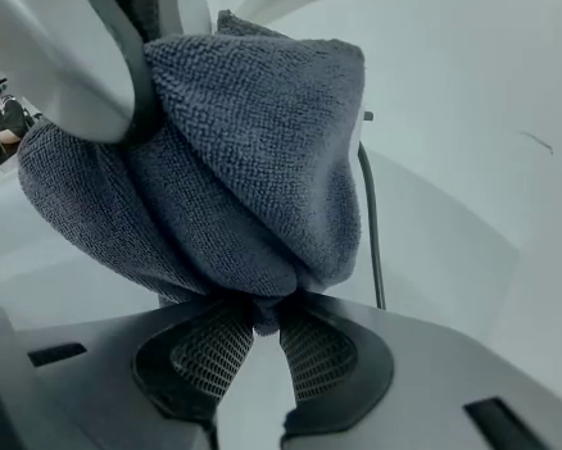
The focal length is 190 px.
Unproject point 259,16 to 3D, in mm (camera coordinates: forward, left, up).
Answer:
(846, 118, 1397)

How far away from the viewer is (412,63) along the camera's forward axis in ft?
1.156

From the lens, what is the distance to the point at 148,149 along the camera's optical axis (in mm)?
54

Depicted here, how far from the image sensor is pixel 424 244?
1.166 ft

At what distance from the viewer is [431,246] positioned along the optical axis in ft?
1.144

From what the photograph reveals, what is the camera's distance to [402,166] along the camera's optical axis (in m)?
0.538

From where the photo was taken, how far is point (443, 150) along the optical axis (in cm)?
39.9

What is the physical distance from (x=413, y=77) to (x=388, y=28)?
0.555ft

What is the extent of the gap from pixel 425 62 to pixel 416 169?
299 millimetres

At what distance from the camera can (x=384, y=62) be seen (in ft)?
1.378

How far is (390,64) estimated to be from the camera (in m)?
0.408

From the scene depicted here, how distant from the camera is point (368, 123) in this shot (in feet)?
1.933

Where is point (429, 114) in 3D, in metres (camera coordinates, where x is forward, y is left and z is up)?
(0.390, -0.397, 0.271)

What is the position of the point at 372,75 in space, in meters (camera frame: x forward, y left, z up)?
(0.481, -0.309, 0.469)
